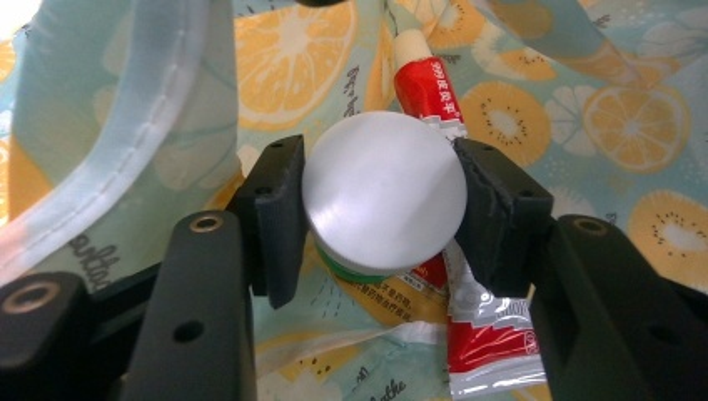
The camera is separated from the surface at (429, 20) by 19.7 cm.
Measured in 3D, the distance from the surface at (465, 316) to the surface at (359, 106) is 9.4 cm.
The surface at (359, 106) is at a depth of 15.7 cm.
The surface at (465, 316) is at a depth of 11.8 cm.
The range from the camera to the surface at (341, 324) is 13.0 cm.
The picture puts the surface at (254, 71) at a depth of 18.4 cm.
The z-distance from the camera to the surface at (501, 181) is 7.9 cm.
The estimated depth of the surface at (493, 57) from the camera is 19.7 cm.
